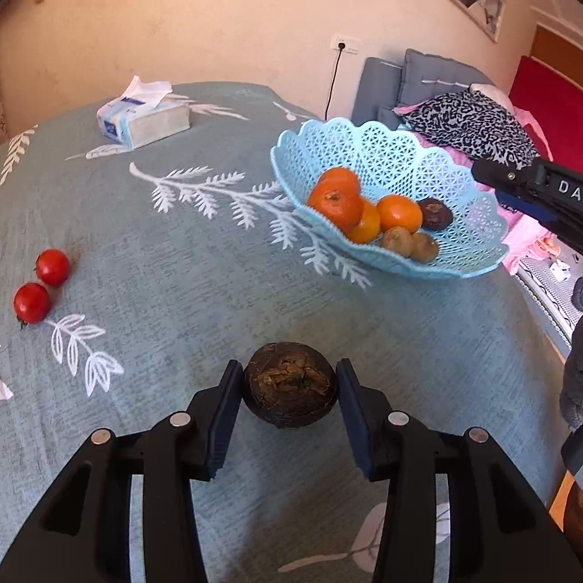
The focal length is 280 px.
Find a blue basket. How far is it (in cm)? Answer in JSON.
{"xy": [404, 147], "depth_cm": 26.1}
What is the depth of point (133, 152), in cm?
25.9
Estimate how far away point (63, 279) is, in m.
0.15
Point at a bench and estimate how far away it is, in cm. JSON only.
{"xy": [184, 277], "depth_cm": 17.4}
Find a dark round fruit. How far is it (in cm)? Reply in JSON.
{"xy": [290, 386], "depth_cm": 9.9}
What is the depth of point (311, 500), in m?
0.10
